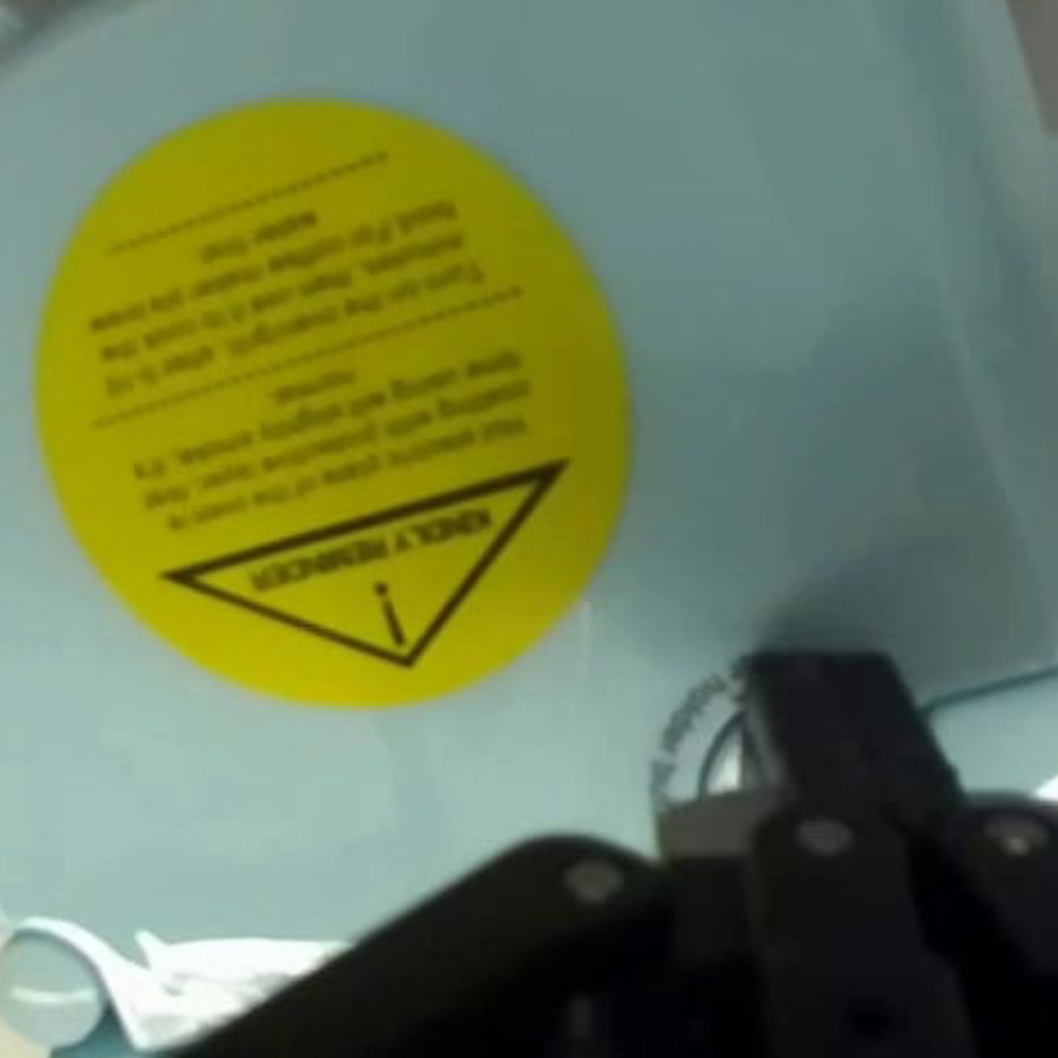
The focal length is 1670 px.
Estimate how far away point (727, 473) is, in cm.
16.7
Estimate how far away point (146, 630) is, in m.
0.19
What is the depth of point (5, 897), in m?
0.20
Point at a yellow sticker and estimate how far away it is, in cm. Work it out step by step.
Pixel: (330, 391)
Endpoints: (332, 103), (332, 704)
Apparent size = 704 - 103 = 601 px
Real size ≈ 6.4 cm
Depth = focal length * real size / apparent size = 1670 * 6.4 / 601 = 17.8 cm
